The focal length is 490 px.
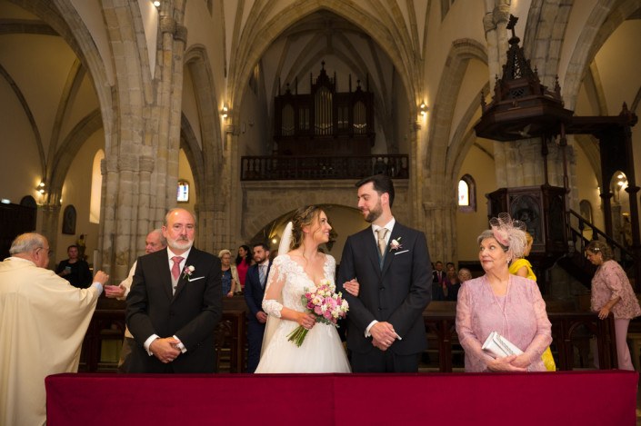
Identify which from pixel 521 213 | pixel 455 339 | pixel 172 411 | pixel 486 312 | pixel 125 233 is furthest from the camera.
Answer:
pixel 125 233

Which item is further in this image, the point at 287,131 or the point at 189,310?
the point at 287,131

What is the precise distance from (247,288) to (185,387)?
2.98 meters

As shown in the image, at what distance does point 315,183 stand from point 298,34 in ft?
27.2

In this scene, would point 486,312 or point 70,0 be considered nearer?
point 486,312

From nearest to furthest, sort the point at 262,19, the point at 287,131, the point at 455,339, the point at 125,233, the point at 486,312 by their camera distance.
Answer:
the point at 486,312 < the point at 455,339 < the point at 125,233 < the point at 262,19 < the point at 287,131

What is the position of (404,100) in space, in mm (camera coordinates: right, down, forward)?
(3300, -4448, 19391)

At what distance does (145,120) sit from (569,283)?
25.5 feet

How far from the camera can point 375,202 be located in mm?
2855

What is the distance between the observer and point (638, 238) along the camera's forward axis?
25.6 feet

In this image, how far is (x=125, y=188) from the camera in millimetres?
8562

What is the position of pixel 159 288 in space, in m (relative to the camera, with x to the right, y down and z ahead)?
(-0.95, 0.45, 2.90)

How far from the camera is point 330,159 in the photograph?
17547 millimetres

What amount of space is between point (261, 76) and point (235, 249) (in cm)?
895

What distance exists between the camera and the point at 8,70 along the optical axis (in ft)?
43.0

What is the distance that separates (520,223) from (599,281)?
151cm

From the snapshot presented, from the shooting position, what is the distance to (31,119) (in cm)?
1430

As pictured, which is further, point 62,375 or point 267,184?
point 267,184

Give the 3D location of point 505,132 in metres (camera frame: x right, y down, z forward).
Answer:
(2.87, -1.25, 7.59)

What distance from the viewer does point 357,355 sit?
9.31ft

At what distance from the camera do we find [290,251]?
3.22 meters

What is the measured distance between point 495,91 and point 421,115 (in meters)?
8.35

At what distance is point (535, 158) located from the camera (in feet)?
26.0
